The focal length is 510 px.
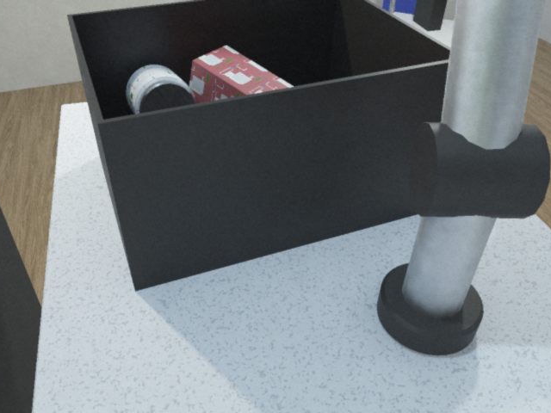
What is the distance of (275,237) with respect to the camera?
0.617 m

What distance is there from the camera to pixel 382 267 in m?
0.622

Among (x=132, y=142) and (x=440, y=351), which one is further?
(x=440, y=351)

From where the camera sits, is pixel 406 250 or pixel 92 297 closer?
pixel 92 297

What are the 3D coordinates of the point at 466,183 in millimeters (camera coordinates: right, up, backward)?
(149, 18, -404)

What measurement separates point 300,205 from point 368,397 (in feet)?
0.734

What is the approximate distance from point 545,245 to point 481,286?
12.6cm

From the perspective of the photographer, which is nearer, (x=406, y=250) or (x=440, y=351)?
(x=440, y=351)

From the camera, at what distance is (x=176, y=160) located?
0.496 m

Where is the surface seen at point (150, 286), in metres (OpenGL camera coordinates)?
(-0.145, -0.092, -0.584)

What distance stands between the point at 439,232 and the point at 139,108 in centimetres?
39.0

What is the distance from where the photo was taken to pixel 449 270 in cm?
47.7

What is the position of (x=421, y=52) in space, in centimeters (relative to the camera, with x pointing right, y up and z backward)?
(17.9, 18.8, -63.1)

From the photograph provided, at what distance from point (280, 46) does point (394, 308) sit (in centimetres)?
46.0

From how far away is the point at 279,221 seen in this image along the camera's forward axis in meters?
0.604

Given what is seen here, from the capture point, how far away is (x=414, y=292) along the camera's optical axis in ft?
1.695

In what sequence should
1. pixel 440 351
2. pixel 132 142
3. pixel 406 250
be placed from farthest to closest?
1. pixel 406 250
2. pixel 440 351
3. pixel 132 142

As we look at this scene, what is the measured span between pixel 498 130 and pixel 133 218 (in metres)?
0.347

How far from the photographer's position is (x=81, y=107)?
91.4 cm

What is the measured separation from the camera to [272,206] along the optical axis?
584 mm

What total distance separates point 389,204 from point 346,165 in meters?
0.108

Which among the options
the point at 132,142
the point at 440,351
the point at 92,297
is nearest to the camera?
the point at 132,142

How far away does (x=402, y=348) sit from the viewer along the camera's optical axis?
0.532 m
